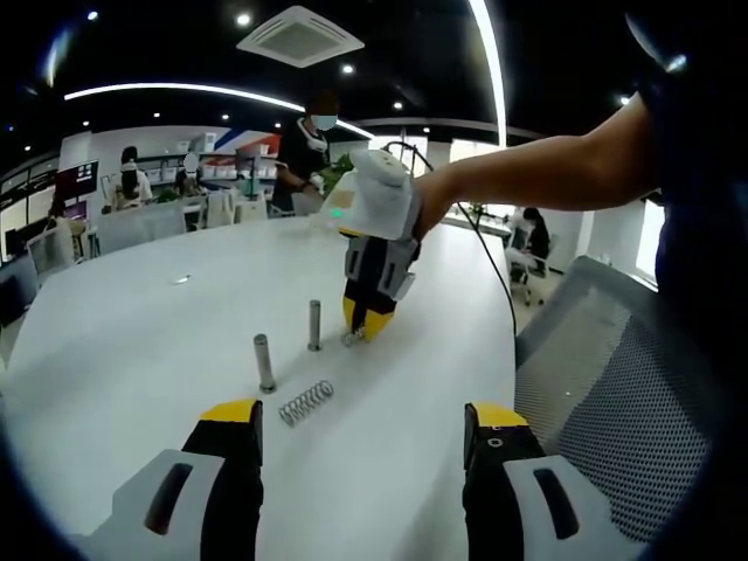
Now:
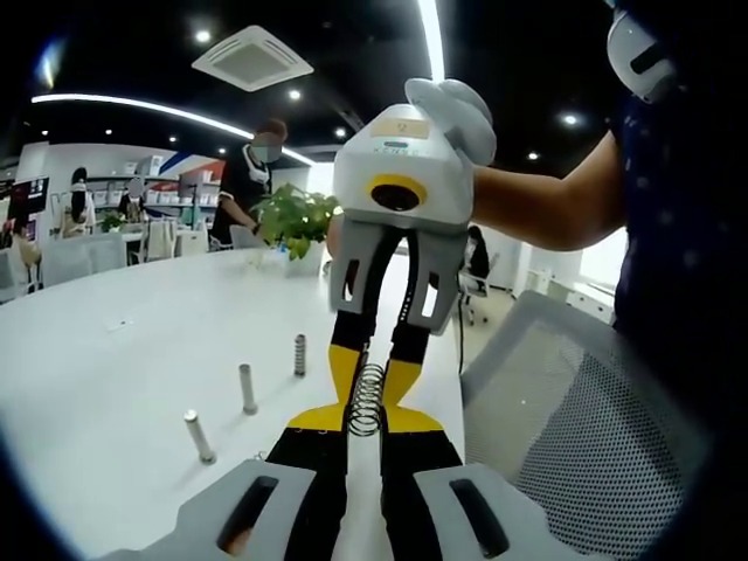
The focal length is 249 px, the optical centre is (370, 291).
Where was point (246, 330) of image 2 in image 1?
[312, 282]
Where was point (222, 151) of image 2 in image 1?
[278, 125]
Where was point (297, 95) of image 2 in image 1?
[350, 69]
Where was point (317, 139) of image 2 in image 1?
[374, 112]
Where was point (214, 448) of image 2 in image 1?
[276, 378]
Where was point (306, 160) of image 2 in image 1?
[365, 133]
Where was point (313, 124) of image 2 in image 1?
[370, 97]
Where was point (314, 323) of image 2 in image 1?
hidden
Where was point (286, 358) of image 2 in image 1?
hidden
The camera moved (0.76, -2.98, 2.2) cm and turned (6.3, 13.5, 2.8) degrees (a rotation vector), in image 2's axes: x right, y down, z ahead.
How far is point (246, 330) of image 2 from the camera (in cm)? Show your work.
Same point in image 1: (312, 282)
Lens distortion: too large to triangulate
Estimated depth ≈ 39.7 cm
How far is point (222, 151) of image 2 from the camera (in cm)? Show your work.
Same point in image 1: (278, 125)
Lens distortion: too large to triangulate
Estimated depth ≈ 358.4 cm
